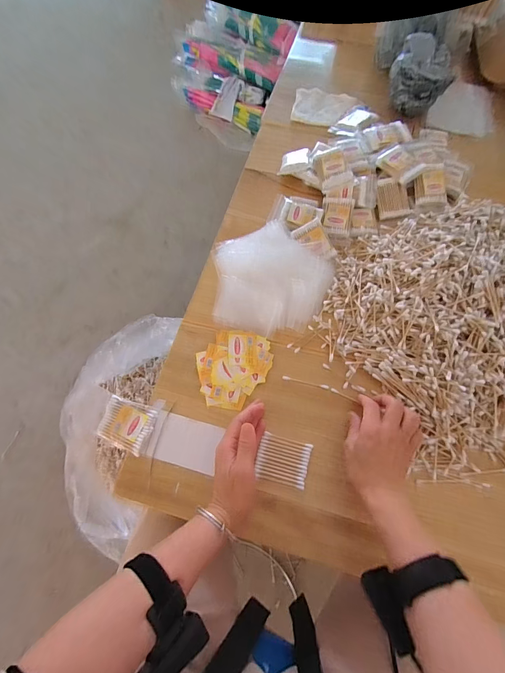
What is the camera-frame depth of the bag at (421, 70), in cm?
69.9
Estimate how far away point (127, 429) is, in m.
0.449
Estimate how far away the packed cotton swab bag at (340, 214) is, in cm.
58.9
